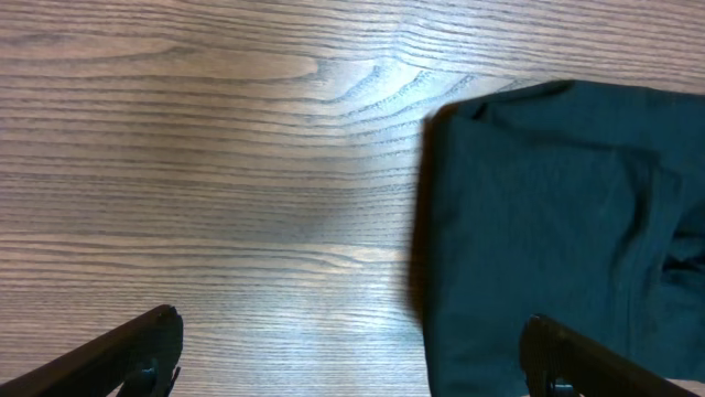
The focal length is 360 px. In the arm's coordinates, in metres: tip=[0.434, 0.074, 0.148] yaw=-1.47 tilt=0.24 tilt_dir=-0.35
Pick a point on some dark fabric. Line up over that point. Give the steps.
Dark fabric: at (566, 240)
Going straight down, the gripper lands at: (328, 195)
Gap right in the picture ≈ 0.156 m
Gap up in the picture ≈ -0.027 m
Picture right, in the arm's axes = (cos(yaw), sin(yaw)) = (cos(-1.47), sin(-1.47)) = (0.101, -0.995)
Picture up, in the arm's axes = (-sin(yaw), cos(yaw)) = (0.995, 0.101)
Move = gap right * picture right + gap up * picture up = 0.156 * (0.101, -0.995) + (-0.027) * (0.995, 0.101) = (-0.011, -0.158) m
Goal = tip + move = (0.434, 0.074) + (-0.011, -0.158) = (0.423, -0.084) m
Length of the move = sqrt((-0.011)^2 + (-0.158)^2) = 0.158 m
Lined up before moving (within 0.02 m)? 0.158 >= 0.02, so no
